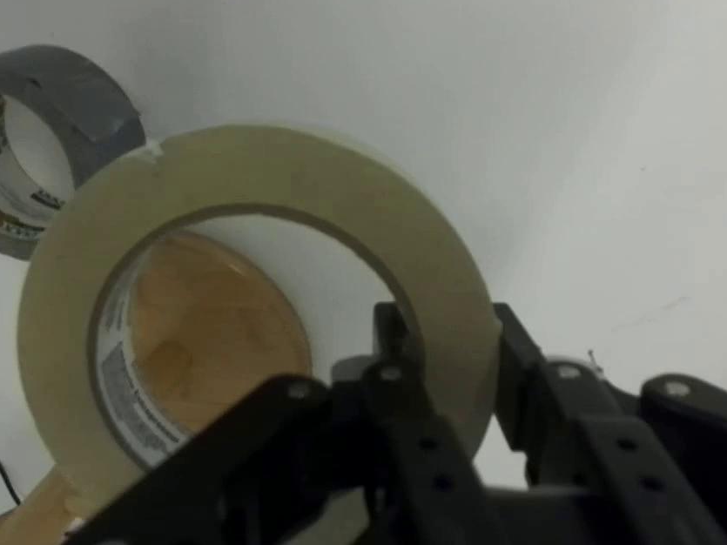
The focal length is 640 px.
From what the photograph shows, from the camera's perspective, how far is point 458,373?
14.5cm

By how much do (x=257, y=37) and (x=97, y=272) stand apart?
0.589ft

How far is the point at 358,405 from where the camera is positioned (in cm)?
12.5

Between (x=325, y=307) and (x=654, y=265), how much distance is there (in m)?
0.158

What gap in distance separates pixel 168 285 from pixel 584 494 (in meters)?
0.280

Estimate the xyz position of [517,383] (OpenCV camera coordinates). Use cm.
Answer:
(3.3, 2.4, 13.9)

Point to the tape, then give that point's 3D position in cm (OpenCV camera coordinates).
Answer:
(257, 162), at (-2.2, -2.3, 13.0)

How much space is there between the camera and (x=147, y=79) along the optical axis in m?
0.302

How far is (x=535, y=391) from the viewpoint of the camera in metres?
0.130

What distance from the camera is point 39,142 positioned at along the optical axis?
33.5cm

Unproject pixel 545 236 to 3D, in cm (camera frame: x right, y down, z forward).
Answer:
(8.2, -1.6, 29.5)

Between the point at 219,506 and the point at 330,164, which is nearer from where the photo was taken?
the point at 219,506

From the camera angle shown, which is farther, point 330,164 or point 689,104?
point 689,104

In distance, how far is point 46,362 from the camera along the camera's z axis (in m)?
0.142

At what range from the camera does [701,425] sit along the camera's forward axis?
0.378ft

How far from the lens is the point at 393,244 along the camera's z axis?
0.136m

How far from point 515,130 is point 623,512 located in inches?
8.44

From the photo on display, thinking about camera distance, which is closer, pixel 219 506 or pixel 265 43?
pixel 219 506
